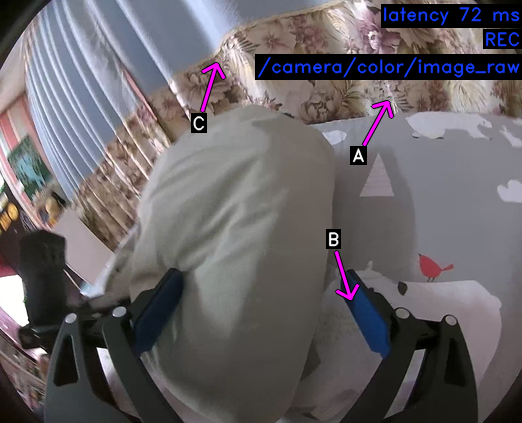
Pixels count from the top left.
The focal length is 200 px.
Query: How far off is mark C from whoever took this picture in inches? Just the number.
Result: 16.1
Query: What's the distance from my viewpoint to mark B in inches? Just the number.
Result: 3.8
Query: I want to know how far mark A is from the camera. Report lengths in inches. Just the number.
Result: 12.1
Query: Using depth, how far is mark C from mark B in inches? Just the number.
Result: 22.1
